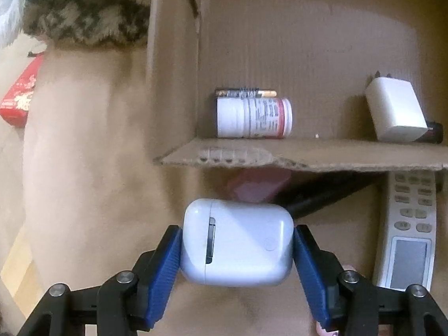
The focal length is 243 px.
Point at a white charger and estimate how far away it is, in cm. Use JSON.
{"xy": [393, 113], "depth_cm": 14.0}
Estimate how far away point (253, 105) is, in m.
0.147
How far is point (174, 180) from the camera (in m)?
0.154
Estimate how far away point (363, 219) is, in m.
0.155
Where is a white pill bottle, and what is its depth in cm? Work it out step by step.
Location: (254, 118)
Edges: (217, 118), (292, 118)
Apparent span = 292 - 217 = 75 px
Actual span ≈ 4.7 cm
Depth = focal length * actual span / apparent span = 243 * 4.7 / 75 = 15.2 cm
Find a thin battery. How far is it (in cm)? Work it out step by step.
Location: (246, 93)
Edges: (215, 93), (276, 93)
Apparent span = 276 - 215 = 61 px
Actual span ≈ 4.2 cm
Depth = focal length * actual span / apparent span = 243 * 4.2 / 61 = 16.7 cm
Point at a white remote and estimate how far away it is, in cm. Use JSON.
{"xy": [407, 233], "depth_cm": 13.4}
